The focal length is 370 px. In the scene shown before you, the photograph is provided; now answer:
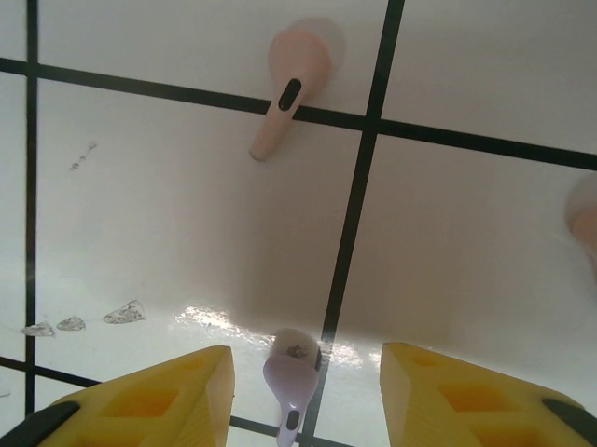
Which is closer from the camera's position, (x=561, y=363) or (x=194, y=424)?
(x=194, y=424)

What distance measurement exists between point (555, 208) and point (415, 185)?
0.036m

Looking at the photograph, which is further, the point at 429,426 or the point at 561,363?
the point at 561,363

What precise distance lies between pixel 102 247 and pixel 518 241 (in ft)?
0.399

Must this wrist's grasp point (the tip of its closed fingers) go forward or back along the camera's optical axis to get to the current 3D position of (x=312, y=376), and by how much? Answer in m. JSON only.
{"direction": "forward", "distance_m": 0.019}

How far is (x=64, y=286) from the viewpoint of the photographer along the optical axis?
0.394 ft

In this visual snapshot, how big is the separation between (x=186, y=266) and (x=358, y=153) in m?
0.061

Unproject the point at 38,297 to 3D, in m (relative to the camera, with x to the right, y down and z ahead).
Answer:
(-0.087, 0.024, 0.122)

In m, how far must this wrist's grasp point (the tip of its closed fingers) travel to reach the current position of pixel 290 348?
0.020

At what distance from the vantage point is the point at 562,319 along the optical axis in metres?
0.100

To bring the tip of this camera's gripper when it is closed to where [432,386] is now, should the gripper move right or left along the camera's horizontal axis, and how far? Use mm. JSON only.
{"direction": "right", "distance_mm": 23}

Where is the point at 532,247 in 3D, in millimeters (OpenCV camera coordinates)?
(62, 5, 97)

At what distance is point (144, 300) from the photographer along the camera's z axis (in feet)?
0.383

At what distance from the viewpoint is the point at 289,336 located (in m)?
0.112

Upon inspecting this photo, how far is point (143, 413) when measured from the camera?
0.072 m

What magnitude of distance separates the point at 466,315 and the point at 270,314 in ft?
0.186

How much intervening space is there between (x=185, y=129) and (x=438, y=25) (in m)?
0.072

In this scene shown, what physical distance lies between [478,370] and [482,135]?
0.057 metres

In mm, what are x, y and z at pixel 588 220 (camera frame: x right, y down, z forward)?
(73, -2, 92)

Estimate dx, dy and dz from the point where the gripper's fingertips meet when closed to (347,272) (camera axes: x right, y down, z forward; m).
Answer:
(0.012, -0.021, 0.013)

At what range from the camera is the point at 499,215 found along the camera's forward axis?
0.317 ft

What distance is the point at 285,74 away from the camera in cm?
9.4

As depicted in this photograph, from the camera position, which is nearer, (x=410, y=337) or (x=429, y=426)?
(x=429, y=426)

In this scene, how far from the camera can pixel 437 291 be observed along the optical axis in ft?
0.338

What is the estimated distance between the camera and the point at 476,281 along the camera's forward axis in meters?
0.101
